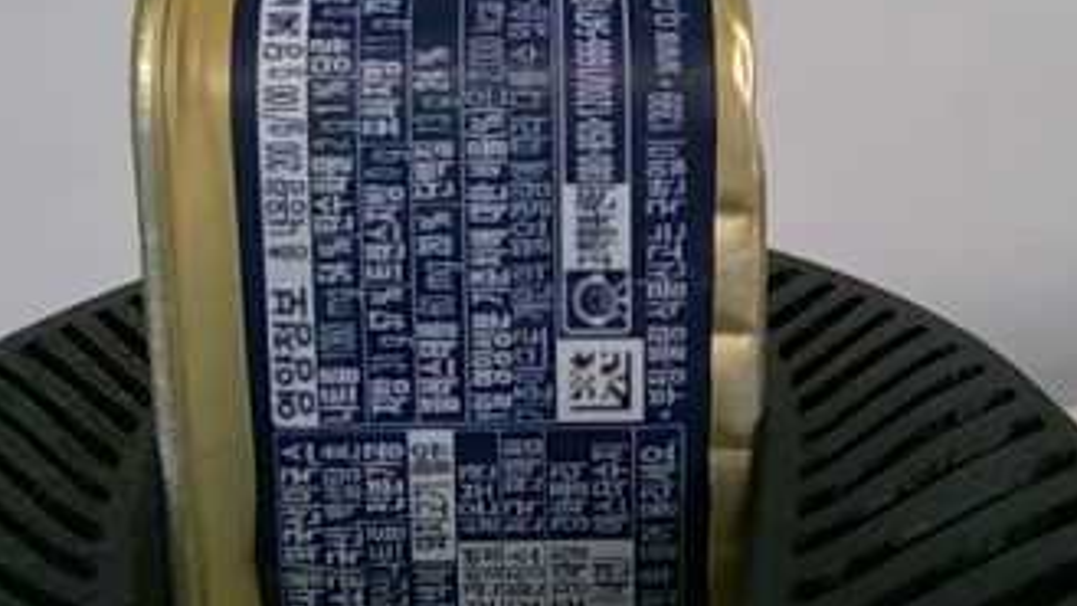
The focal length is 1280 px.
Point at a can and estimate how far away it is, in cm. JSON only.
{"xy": [456, 178], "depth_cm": 9.6}
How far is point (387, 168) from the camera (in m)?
0.095
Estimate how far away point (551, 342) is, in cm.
9.8
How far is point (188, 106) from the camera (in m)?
0.094
